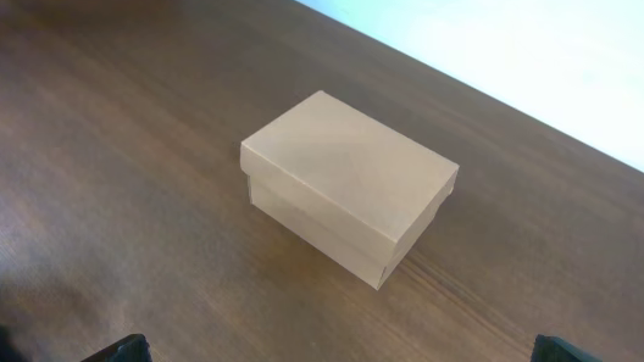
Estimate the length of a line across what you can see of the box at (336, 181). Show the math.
True span ≈ 15.9 cm
Endpoints: (300, 235), (377, 122)
Span in pixels = sqrt((377 - 300)^2 + (235 - 122)^2) = 137 px
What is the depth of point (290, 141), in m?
0.43
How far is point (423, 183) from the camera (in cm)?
41.4
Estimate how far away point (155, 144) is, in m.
0.54
